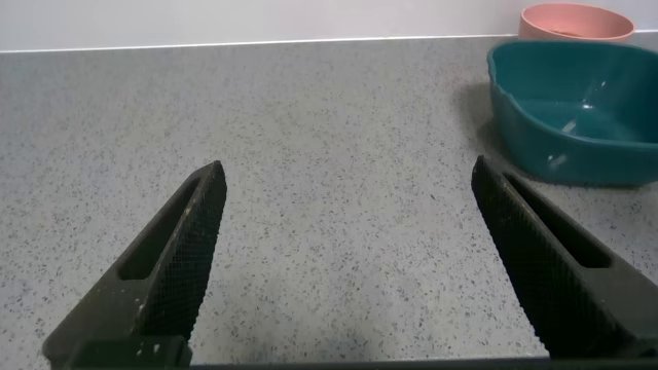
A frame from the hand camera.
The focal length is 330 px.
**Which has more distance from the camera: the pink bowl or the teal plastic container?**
the pink bowl

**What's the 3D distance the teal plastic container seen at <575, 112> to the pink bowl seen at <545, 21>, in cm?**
20.7 cm

